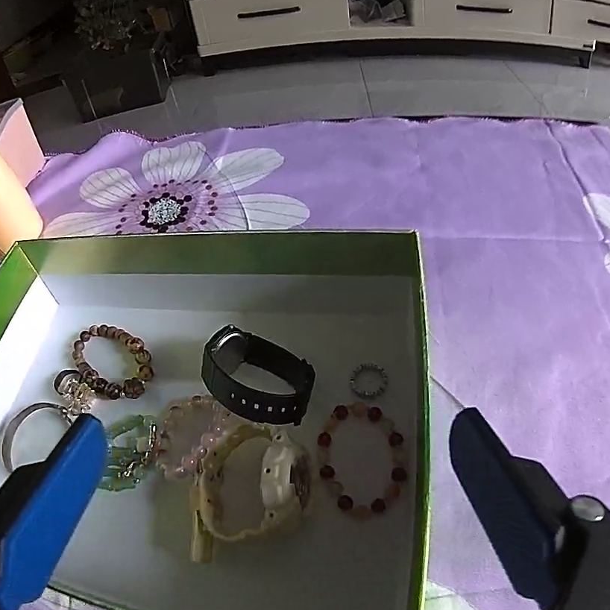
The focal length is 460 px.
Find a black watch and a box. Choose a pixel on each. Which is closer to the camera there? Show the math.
Black watch: pixel (232, 348), depth ≈ 26.9 cm
Box: pixel (339, 584), depth ≈ 18.9 cm
Compare the depths: 18.9 < 26.9
Answer: box
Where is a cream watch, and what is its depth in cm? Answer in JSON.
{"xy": [285, 476], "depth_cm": 19.3}
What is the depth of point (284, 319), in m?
0.301
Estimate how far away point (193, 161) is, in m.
0.457
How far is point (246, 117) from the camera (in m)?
1.440
